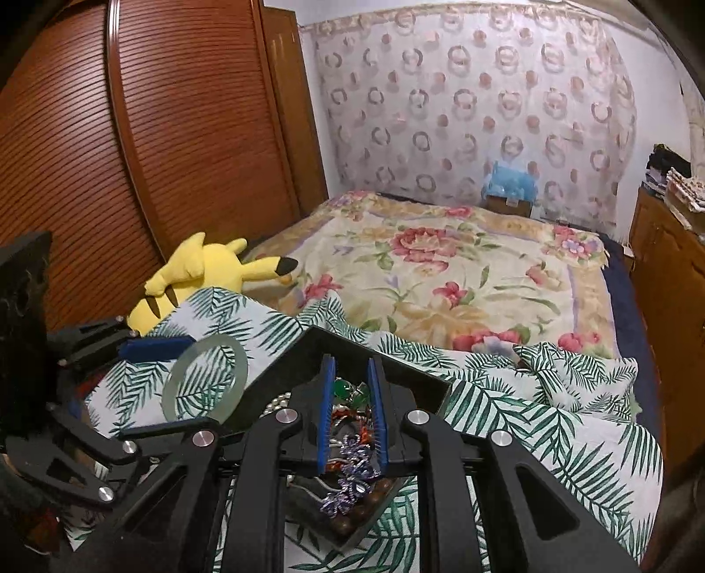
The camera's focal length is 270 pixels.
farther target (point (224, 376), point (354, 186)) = point (354, 186)
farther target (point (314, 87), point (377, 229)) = point (314, 87)
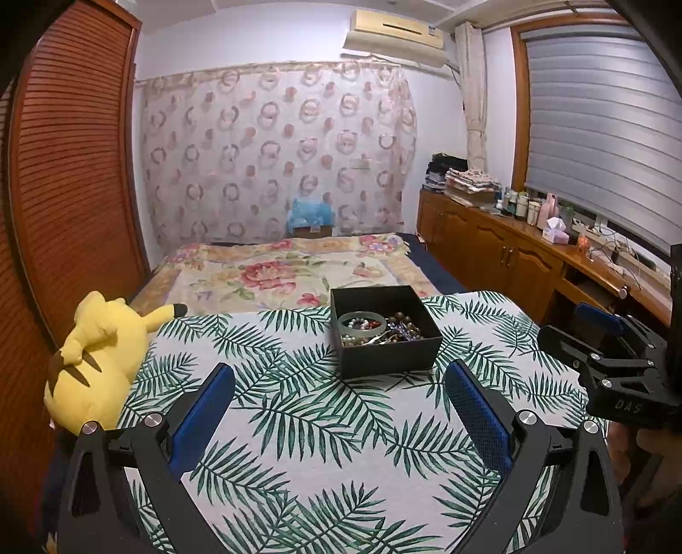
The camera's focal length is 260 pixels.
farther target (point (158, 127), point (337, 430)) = point (158, 127)
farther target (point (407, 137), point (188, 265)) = point (407, 137)
